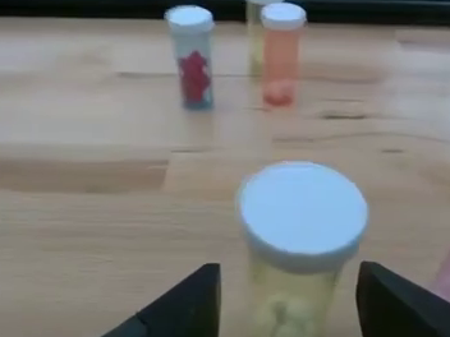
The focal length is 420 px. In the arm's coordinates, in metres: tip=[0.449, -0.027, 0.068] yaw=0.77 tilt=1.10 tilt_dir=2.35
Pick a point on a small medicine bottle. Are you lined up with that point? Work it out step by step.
Small medicine bottle: pixel (302, 206)
Going straight down, the gripper lands at: (289, 280)
Gap right in the picture ≈ 0.001 m
Gap up in the picture ≈ -0.001 m
Picture right, in the arm's axes = (cos(yaw), sin(yaw)) = (cos(0.77), sin(0.77)) = (0.718, 0.696)
Picture up, in the arm's axes = (-sin(yaw), cos(yaw)) = (-0.696, 0.718)
Move = gap right × picture right + gap up × picture up = 0.001 × (0.718, 0.696) + (-0.001) × (-0.696, 0.718) = (0.001, 0.000) m
Goal = tip + move = (0.449, -0.027) + (0.001, 0.000) = (0.450, -0.027) m
Length of the move = √(0.001² + 0.000²) = 0.001 m
Lined up (within 0.02 m)? 0.001 < 0.02, so yes
